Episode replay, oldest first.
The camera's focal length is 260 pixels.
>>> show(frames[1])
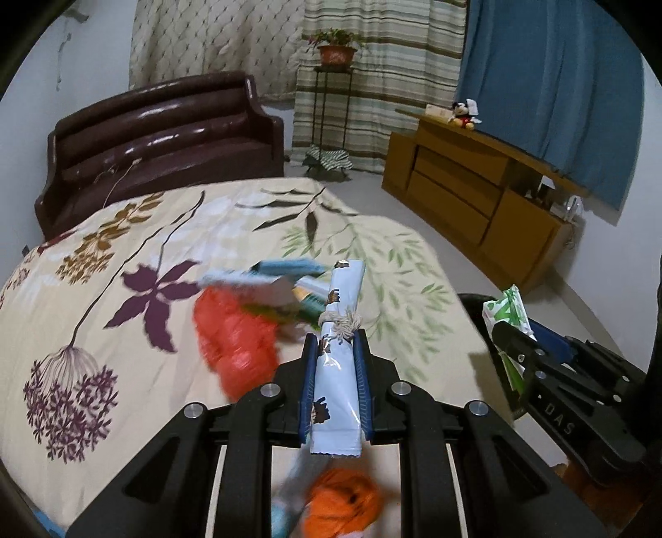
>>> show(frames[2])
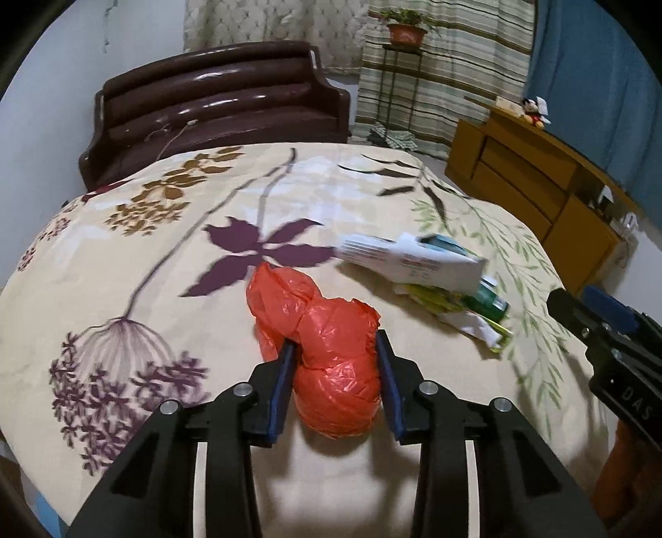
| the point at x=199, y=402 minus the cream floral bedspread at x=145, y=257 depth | -0.07 m |
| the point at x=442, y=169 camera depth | 1.80 m |
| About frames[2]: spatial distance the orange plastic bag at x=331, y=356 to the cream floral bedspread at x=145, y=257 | 0.20 m |
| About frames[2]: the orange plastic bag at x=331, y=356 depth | 0.09 m |
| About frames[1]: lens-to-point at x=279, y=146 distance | 1.66 m |
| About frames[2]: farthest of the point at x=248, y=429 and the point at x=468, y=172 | the point at x=468, y=172 |
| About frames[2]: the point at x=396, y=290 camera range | 0.18 m |
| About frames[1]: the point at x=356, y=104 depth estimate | 1.76 m |
